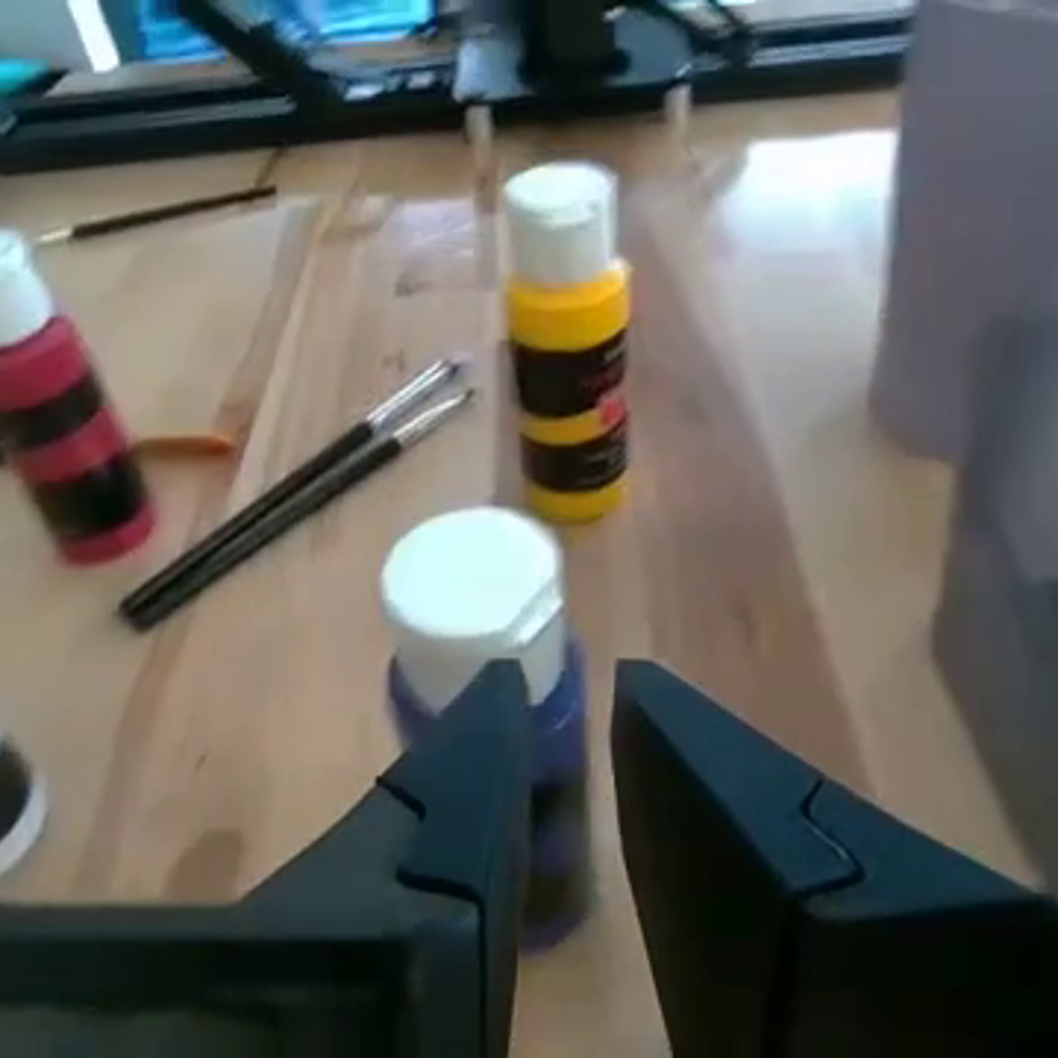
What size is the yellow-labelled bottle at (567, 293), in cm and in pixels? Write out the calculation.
True size ≈ 10.0 cm
Opposite edges: (567, 163), (567, 521)
Apparent size = 521 − 163 = 358 px
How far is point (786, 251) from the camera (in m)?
0.39
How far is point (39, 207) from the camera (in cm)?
50.4
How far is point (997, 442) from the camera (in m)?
0.22
